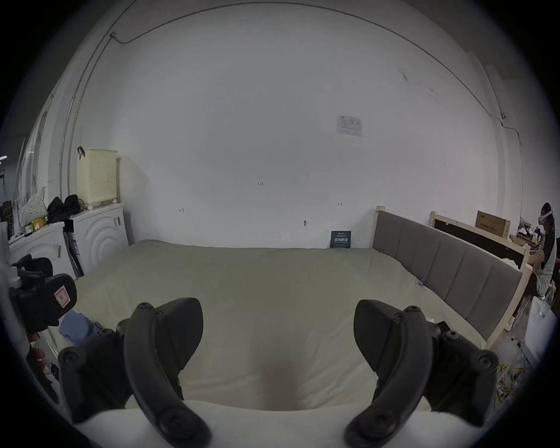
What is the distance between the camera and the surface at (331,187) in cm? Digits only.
120.0
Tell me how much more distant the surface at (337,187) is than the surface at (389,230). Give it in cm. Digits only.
18.9
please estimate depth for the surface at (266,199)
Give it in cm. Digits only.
119.6
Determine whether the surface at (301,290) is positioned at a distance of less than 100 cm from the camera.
yes
